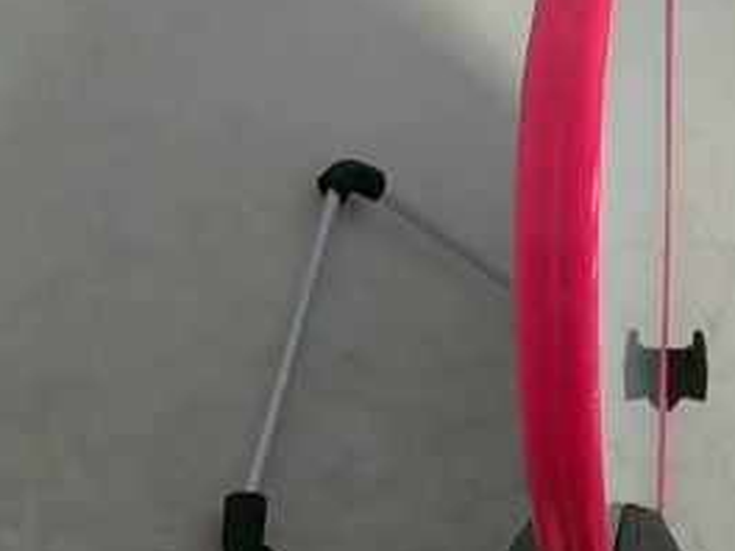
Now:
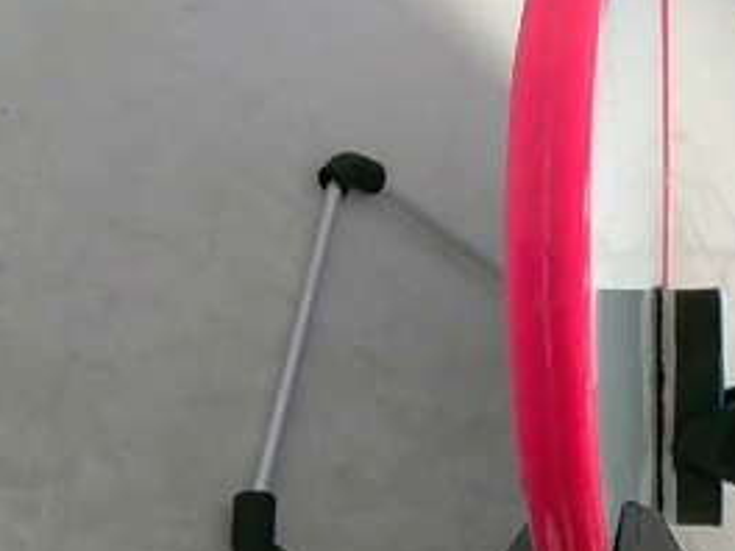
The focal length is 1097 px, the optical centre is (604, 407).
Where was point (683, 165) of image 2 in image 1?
[691, 160]
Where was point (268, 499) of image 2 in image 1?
[259, 500]
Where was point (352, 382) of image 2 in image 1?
[342, 387]
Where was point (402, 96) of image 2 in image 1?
[394, 104]
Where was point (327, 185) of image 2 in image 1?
[326, 191]
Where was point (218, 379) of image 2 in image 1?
[204, 388]
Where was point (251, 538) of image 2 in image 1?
[241, 539]
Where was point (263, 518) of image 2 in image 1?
[253, 520]
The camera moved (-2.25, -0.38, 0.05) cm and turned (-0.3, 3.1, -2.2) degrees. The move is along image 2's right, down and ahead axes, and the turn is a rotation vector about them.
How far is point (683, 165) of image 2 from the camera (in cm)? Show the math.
Same point in image 1: (691, 160)
Lens distortion: small
Without the rotation = (691, 160) rotated by (0.3, -3.1, 2.2) degrees = (641, 157)
Parallax in x = 641 - 683 = -42 px
Pixels from centre = 641 - 604 = 37 px
Depth = (focal length * move right - pixels from centre * move ahead) / parallax = (1097 * (-2.25) - 37 * 0.05) / (-42) = (-2468.25 - 1.85) / (-42) = -2470.1 / (-42) = 58.8 cm
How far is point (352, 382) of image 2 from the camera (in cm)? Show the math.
Same point in image 1: (342, 387)
Lens distortion: small
Without the rotation = (342, 387) rotated by (0.3, -3.1, 2.2) degrees = (279, 370)
Parallax in x = 279 - 352 = -73 px
Pixels from centre = 279 - 604 = -325 px
Depth = (focal length * move right - pixels from centre * move ahead) / parallax = (1097 * (-2.25) - (-325) * 0.05) / (-73) = (-2468.25 - (-16.25)) / (-73) = -2452 / (-73) = 33.6 cm
